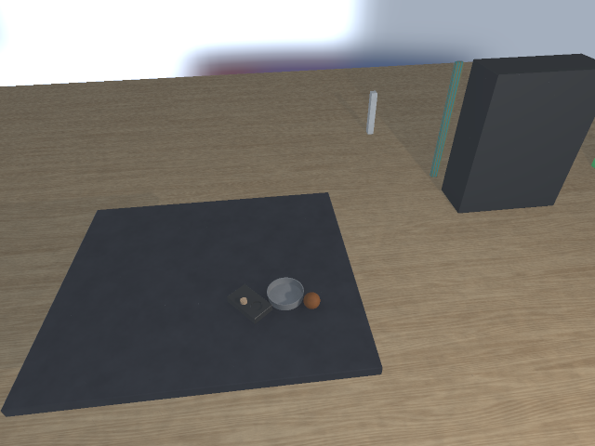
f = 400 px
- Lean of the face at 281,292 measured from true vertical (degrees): 90
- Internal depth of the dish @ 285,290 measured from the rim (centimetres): 2.0
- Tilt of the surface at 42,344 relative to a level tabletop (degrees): 0
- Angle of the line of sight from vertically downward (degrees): 52
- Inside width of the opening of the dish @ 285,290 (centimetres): 9.3
